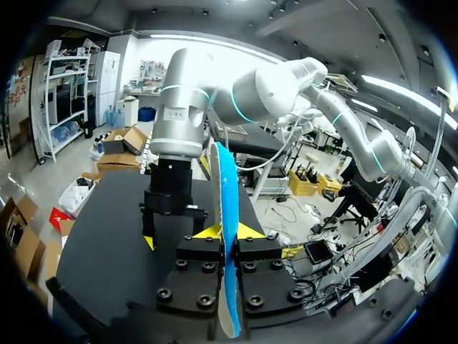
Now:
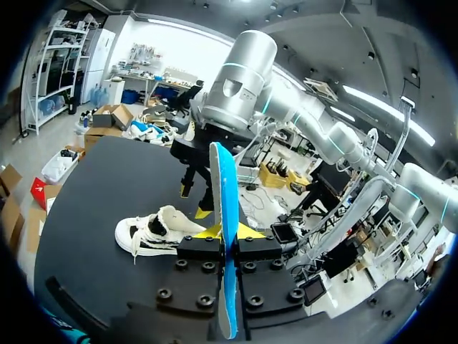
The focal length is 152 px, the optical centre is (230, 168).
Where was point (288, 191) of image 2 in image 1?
[320, 198]
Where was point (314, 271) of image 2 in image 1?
[347, 289]
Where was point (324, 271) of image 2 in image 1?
[357, 288]
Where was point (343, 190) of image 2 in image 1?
[378, 195]
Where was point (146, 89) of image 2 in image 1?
hidden
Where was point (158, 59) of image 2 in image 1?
hidden
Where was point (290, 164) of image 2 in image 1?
[319, 166]
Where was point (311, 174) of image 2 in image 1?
[342, 175]
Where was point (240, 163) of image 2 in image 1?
[269, 175]
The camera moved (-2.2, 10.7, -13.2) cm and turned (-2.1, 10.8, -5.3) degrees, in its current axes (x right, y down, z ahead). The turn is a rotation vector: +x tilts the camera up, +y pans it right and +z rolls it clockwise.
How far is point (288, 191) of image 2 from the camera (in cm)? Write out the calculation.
Match in image 1: (320, 198)
Lens distortion: too large to triangulate
Depth by eye: about 267.8 cm
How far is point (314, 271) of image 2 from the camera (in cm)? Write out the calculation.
Match in image 1: (347, 289)
Lens distortion: too large to triangulate
Depth by eye: about 90.7 cm
